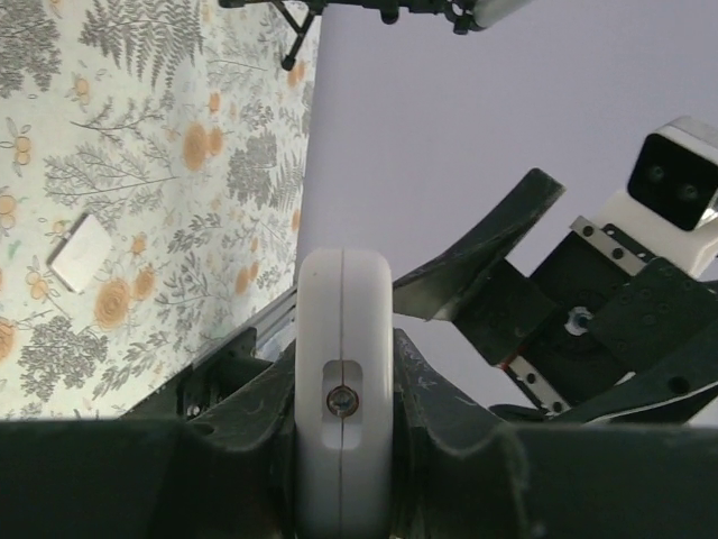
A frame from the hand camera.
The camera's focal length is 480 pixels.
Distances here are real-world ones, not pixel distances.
So how far is point 387,128 from point 599,191? Tell me briefly.
Answer:
Straight-line distance, point 387,128 to point 599,191: 36.1 cm.
What depth does the camera see point 599,191 at? Use a full sentence.
Answer:
From the viewpoint of this photo, point 599,191 is 77.4 cm away.
What is the distance between the camera and point 387,128? Use a full sentence.
Answer:
Along the camera's viewing axis, point 387,128 is 81.6 cm out.
If you stretched a string from point 684,332 straight to point 429,425, how long would it be? Use a full sentence.
Answer:
Measured in 3D, the distance from point 684,332 to point 429,425 is 19.5 cm.
